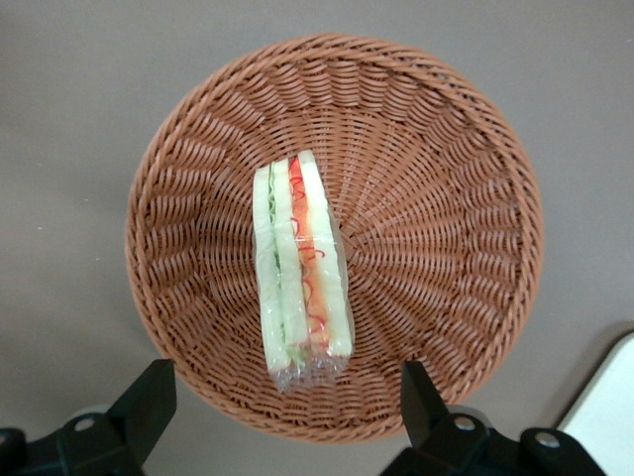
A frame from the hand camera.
the spot at pixel 438,307 camera depth	318 millimetres
the spot at pixel 253,339 depth from viewpoint	328 millimetres
camera range to the spot at pixel 10,276	329 millimetres
the spot at pixel 63,305 / the spot at pixel 438,307 distance	323 millimetres
